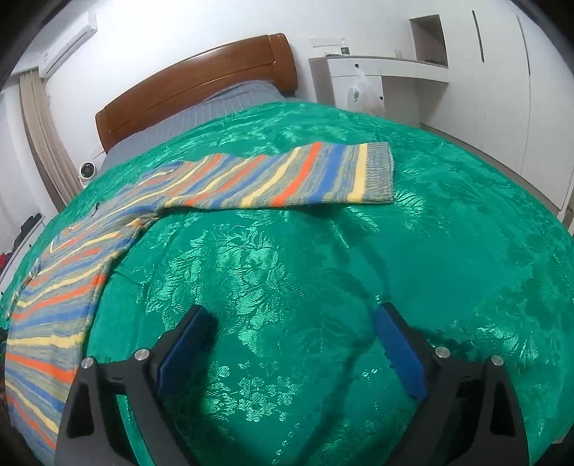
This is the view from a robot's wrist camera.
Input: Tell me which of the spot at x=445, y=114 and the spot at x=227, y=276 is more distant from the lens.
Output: The spot at x=445, y=114
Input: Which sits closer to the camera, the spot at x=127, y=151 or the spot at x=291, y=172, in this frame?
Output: The spot at x=291, y=172
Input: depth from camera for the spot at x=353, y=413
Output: 6cm
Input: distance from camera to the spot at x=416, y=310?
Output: 9cm
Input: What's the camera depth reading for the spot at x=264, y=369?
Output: 9cm
